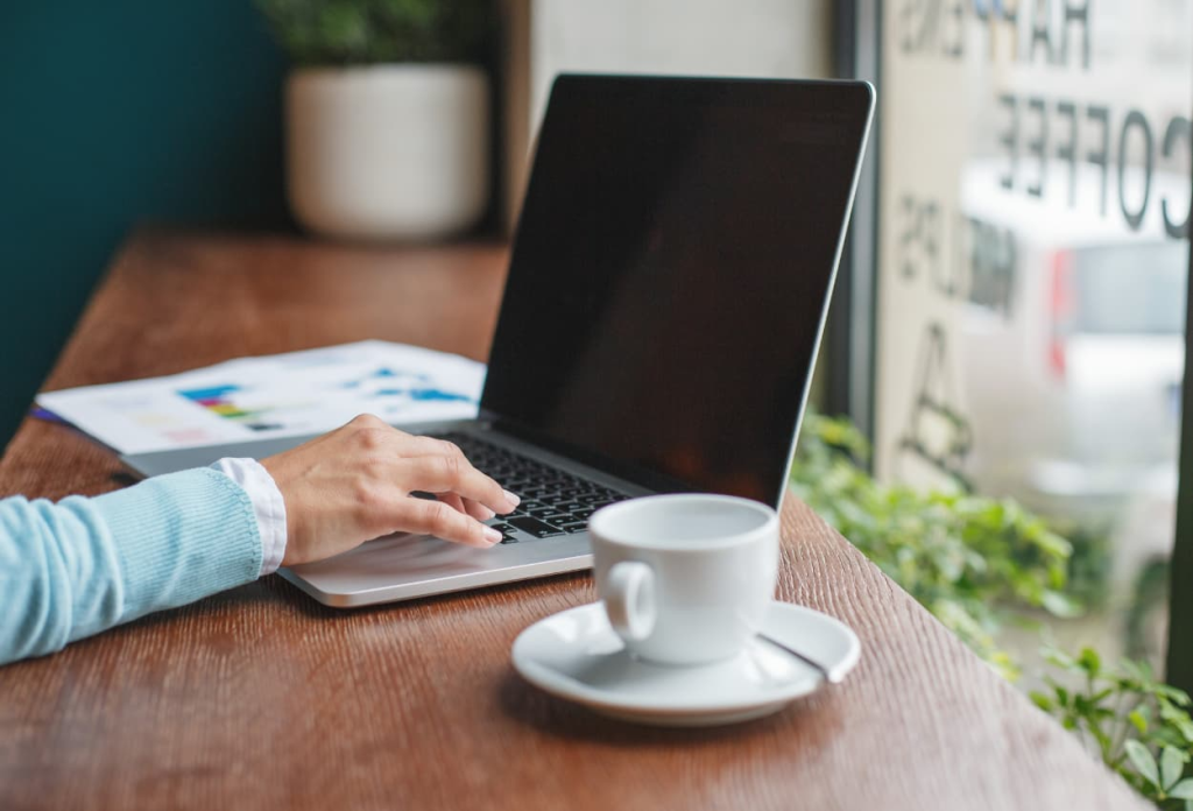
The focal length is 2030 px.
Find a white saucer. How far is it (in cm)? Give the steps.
Pixel: (680, 691)
Opposite edges: (517, 669), (856, 662)
Apparent span = sqrt((856 - 517)^2 + (669 - 662)^2) = 339 px
Real span ≈ 14.8 cm
Distance = focal length * real span / apparent span = 2030 * 14.8 / 339 = 88.6 cm
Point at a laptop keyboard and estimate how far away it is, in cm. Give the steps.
Pixel: (536, 493)
Opposite edges: (438, 438), (586, 519)
Apparent span = sqrt((586 - 438)^2 + (519 - 438)^2) = 169 px
Real span ≈ 9.5 cm
Distance = focal length * real span / apparent span = 2030 * 9.5 / 169 = 114.1 cm
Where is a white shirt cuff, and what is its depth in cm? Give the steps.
Pixel: (261, 507)
Opposite edges: (244, 459), (281, 564)
Apparent span = sqrt((281 - 244)^2 + (564 - 459)^2) = 111 px
Real span ≈ 5.6 cm
Distance = focal length * real span / apparent span = 2030 * 5.6 / 111 = 102.4 cm
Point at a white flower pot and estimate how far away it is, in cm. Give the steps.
Pixel: (389, 150)
Opposite edges: (289, 153), (487, 146)
Apparent span = sqrt((487 - 289)^2 + (153 - 146)^2) = 198 px
Real span ≈ 23.2 cm
Distance = focal length * real span / apparent span = 2030 * 23.2 / 198 = 237.9 cm
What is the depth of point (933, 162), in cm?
196.8
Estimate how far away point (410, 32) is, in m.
2.369
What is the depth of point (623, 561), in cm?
87.1
